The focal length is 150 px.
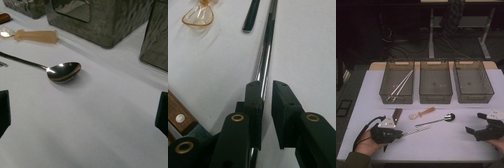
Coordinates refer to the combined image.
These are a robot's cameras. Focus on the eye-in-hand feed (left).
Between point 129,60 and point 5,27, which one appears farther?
point 5,27

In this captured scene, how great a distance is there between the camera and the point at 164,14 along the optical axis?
159mm

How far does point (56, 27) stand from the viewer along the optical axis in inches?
11.02

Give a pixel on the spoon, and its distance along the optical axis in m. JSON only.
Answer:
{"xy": [62, 71], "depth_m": 0.184}

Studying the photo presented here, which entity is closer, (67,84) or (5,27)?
(67,84)

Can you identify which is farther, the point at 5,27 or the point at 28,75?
the point at 5,27

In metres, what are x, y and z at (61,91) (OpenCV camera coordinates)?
(-0.026, 0.009, 0.179)

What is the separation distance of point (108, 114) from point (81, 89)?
44mm

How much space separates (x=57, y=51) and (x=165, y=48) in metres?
0.14

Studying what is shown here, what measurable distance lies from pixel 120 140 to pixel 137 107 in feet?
0.14

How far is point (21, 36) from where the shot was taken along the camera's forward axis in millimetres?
255

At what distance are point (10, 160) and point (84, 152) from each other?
0.213 feet

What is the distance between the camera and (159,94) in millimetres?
173

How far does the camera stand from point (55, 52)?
0.23m

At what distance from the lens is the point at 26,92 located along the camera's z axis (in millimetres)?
179

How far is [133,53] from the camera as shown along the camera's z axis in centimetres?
22.1

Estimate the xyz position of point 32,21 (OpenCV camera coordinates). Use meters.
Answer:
(-0.107, -0.128, 0.304)

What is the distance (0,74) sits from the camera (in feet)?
0.67
